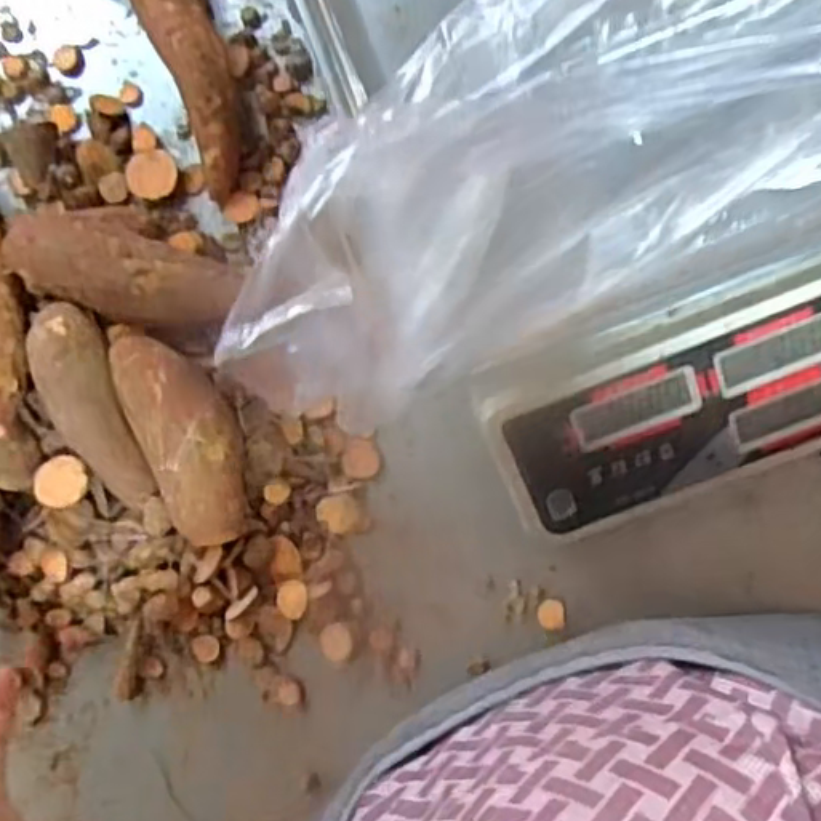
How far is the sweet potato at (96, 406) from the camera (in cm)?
51.7
